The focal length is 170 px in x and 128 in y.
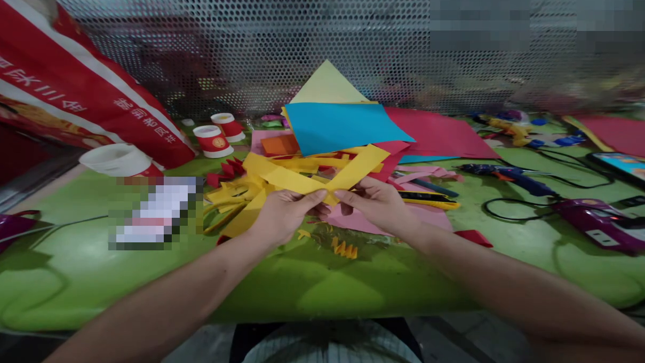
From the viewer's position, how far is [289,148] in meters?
0.408

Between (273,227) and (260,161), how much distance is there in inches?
6.69

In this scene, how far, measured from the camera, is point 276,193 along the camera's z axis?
0.203 meters

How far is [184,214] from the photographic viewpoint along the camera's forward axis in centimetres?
28.3

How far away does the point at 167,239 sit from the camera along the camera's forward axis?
270 mm

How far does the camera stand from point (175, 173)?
345 mm

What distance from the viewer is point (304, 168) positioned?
14.66 inches

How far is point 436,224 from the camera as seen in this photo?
0.980ft

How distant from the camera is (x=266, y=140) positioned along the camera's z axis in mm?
416

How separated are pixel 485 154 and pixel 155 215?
28.44 inches

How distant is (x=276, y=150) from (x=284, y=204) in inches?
10.23

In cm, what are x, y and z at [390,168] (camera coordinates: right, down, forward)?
(14.3, -3.7, 37.5)

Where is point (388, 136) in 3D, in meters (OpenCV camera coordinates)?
(0.168, -0.152, 0.452)

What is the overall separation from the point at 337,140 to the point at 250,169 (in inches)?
8.78

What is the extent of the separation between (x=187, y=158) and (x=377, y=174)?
1.428 feet

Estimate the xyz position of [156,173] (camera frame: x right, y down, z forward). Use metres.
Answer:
(-0.336, -0.023, 0.310)

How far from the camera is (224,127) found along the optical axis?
16.30 inches
